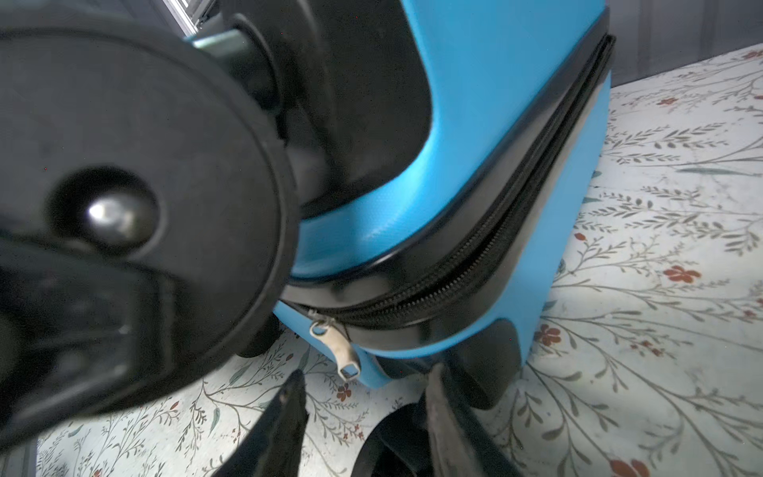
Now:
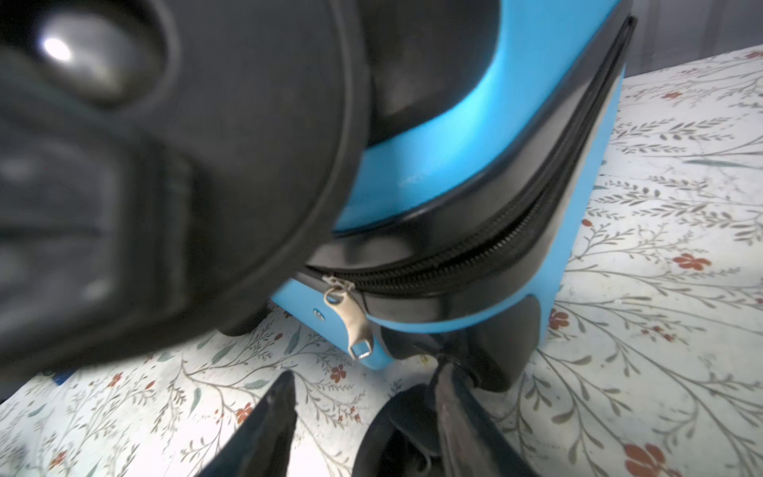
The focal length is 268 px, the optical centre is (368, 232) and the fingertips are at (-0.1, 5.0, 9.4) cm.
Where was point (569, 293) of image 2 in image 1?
[561, 309]
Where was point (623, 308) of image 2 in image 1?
[613, 323]
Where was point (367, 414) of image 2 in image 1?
[369, 432]
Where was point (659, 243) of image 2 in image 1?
[650, 255]
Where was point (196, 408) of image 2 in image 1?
[215, 428]
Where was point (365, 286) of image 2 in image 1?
[345, 319]
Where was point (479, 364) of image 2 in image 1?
[463, 383]
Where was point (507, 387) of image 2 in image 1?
[492, 404]
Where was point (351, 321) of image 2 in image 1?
[337, 348]
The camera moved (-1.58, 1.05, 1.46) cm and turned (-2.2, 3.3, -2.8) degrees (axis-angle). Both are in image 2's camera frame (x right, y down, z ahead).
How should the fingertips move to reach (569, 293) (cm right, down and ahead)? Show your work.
In image 1: (561, 309)
Lens distortion: small
Corrected for the turn = (561, 309) rotated by (2.2, -3.3, 2.8) degrees = (533, 304)
Shift in x = 533 - 569 = -36 px
Pixels from centre = 533 - 368 = 165 px
Depth = (focal length * move right - pixels from centre * move ahead) / shift = (268 * (-1.58) - 165 * 1.46) / (-36) = (-423.44 - 240.9) / (-36) = -664.34 / (-36) = 18.5 cm
Right of the camera ~ 14.0 cm
Down from the camera ~ 3.9 cm
From the fingertips = (right, down, depth) - fingertips = (14.0, 3.9, 18.5) - (-0.1, 5.0, 9.4) = (14.1, -1.1, 9.1) cm
Between the fingers? no
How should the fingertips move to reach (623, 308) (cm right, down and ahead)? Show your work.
In image 1: (613, 323)
Lens distortion: small
Corrected for the turn = (613, 323) rotated by (2.2, -3.3, 2.8) degrees = (579, 318)
Shift in x = 579 - 623 = -44 px
Pixels from centre = 579 - 368 = 211 px
Depth = (focal length * move right - pixels from centre * move ahead) / shift = (268 * (-1.58) - 211 * 1.46) / (-44) = (-423.44 - 308.06) / (-44) = -731.5 / (-44) = 16.6 cm
Right of the camera ~ 15.9 cm
Down from the camera ~ 4.4 cm
From the fingertips = (right, down, depth) - fingertips = (15.9, 4.4, 16.6) - (-0.1, 5.0, 9.4) = (16.0, -0.6, 7.2) cm
Between the fingers? no
